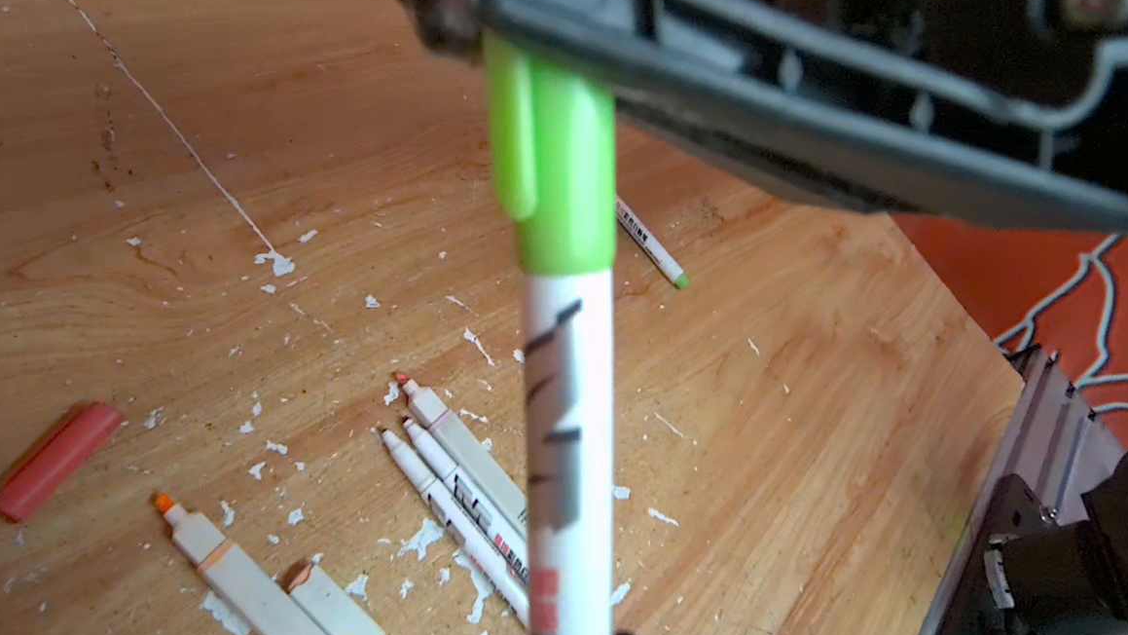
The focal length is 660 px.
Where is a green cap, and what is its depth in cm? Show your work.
Pixel: (551, 111)
Edges: (493, 157), (614, 148)
Apparent size = sqrt((614 - 493)^2 + (157 - 148)^2) = 121 px
Actual size: about 1.2 cm
Distance from the camera = focal length * actual size / apparent size = 660 * 1.2 / 121 = 6.5 cm
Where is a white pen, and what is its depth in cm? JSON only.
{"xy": [479, 549], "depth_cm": 27.7}
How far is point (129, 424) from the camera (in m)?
0.245
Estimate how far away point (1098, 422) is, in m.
0.645
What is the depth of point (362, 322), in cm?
31.1
